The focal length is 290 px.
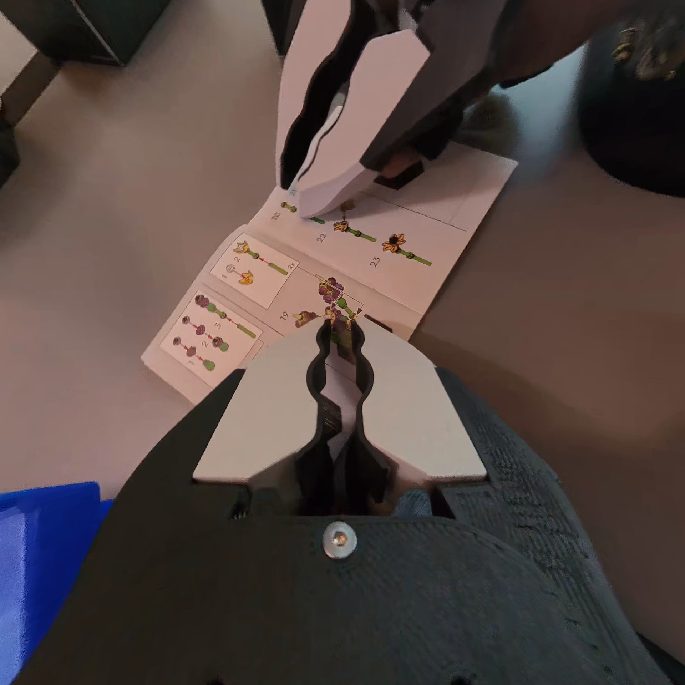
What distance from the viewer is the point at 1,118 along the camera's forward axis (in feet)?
0.791

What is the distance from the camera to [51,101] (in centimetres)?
24.8

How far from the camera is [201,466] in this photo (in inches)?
2.58

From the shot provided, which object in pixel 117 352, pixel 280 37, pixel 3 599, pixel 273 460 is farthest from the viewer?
pixel 280 37

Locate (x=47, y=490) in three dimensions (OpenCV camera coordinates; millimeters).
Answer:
(-107, 54, 104)

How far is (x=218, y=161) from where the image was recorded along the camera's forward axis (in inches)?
7.71

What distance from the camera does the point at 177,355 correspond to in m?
0.162

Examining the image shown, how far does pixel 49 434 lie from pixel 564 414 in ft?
0.867

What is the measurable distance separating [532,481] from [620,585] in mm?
94

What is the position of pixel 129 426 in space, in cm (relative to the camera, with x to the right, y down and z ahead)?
(-11.6, 4.6, 15.6)

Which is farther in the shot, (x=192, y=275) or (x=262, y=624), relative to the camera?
(x=192, y=275)

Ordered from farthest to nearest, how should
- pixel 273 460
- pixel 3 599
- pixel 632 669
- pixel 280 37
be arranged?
pixel 280 37, pixel 3 599, pixel 273 460, pixel 632 669

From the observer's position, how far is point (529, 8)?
0.100 metres

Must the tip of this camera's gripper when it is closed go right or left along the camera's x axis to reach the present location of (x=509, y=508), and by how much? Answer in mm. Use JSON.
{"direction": "right", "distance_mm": 34}

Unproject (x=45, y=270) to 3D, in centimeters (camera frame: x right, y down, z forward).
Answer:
(-20.4, -4.9, 19.7)

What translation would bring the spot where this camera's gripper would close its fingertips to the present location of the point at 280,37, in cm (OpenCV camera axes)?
(-4.3, -20.5, 5.9)

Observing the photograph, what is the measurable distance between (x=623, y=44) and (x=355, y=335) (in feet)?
0.736

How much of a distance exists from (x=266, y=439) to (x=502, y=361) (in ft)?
0.365

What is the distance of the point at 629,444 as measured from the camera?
4.53 inches

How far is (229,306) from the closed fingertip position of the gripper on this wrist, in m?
0.068

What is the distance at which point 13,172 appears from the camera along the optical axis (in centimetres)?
23.1

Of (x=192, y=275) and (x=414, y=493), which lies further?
(x=192, y=275)

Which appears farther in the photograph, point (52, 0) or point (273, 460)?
point (52, 0)

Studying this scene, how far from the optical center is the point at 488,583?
0.145 ft

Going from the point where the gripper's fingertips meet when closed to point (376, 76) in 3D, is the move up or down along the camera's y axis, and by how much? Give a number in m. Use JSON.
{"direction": "up", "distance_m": 0.092}

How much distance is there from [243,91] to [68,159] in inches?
5.79

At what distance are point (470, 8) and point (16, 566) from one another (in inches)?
8.84
